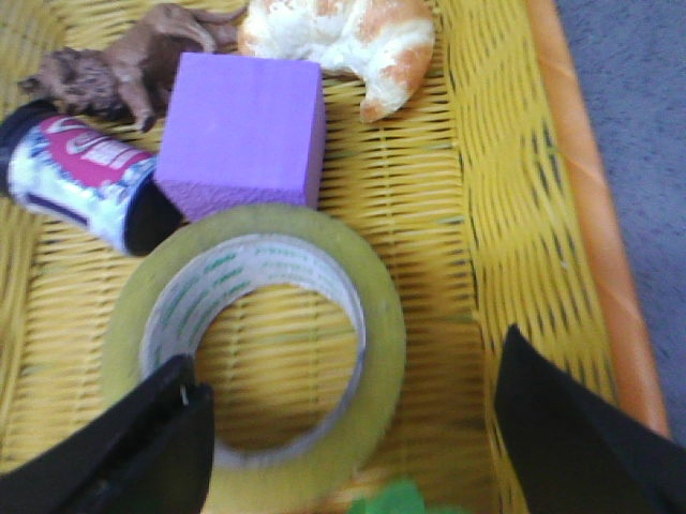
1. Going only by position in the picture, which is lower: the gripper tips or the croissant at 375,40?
The gripper tips
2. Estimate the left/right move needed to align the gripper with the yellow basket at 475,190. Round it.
6 centimetres right
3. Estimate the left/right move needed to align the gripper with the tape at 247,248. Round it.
4 centimetres left
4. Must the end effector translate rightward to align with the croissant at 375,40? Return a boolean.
True
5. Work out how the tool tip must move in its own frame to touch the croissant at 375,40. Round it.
1 centimetre right, then 7 centimetres up, then 18 centimetres forward
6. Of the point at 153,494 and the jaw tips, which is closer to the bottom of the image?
The point at 153,494
